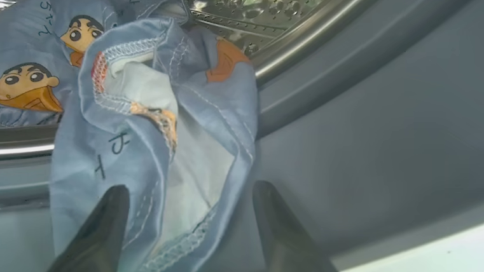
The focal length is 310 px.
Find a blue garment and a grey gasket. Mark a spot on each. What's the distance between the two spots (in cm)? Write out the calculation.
Blue garment: at (149, 123), depth ≈ 10.9 cm
Grey gasket: at (429, 105), depth ≈ 8.6 cm
Difference across the image ≈ 8.2 cm
Depth difference = 10.9 - 8.6 = 2.3 cm
Straight-line distance = √(difference across the image² + depth difference²) = √(8.2² + 2.3²) = 8.5 cm
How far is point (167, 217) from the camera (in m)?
0.10
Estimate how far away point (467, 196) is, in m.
0.07
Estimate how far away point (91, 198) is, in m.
0.12
